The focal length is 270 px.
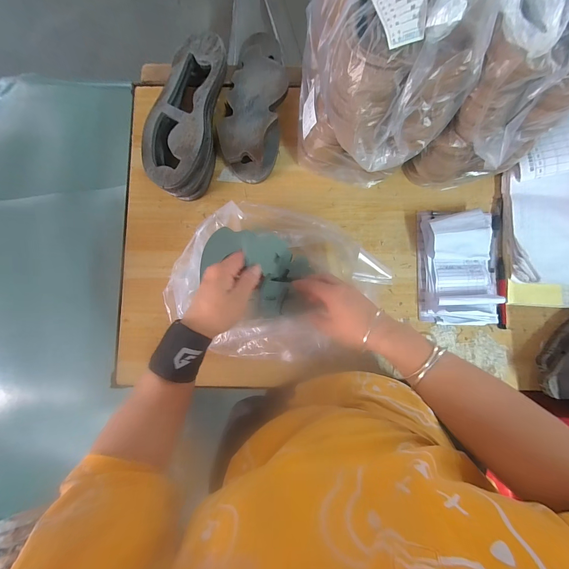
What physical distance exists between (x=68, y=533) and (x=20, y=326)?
2.339 feet

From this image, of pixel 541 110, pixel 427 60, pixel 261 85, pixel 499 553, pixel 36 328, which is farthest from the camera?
pixel 36 328

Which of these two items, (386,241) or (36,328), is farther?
(36,328)

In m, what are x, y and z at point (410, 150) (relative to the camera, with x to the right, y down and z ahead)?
(0.195, -0.208, 0.426)

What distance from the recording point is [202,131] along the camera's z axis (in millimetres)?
484

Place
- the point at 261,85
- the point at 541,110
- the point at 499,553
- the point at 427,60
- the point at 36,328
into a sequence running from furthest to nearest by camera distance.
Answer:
1. the point at 36,328
2. the point at 261,85
3. the point at 541,110
4. the point at 427,60
5. the point at 499,553

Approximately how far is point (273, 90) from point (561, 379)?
71.3cm

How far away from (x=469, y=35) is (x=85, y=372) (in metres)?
1.023

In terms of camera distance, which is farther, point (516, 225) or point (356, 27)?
point (516, 225)

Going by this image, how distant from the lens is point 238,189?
0.548m

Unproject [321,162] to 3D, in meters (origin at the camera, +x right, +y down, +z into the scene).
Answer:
(0.069, -0.225, 0.504)

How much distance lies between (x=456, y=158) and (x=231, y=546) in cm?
56.7

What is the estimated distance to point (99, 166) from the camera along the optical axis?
0.781m

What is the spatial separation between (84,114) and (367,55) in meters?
0.837

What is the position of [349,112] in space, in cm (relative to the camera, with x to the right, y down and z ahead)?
(8.6, -22.7, 36.1)

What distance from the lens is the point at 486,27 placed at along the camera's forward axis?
1.007 feet

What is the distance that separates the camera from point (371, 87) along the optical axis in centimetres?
33.0

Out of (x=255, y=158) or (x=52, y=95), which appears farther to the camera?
(x=52, y=95)

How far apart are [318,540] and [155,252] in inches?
19.77

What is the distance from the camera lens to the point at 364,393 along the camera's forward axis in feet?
1.129

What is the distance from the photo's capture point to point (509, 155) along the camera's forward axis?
443mm

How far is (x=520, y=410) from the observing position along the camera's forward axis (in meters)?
0.240

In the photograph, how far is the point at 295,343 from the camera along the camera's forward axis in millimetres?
491
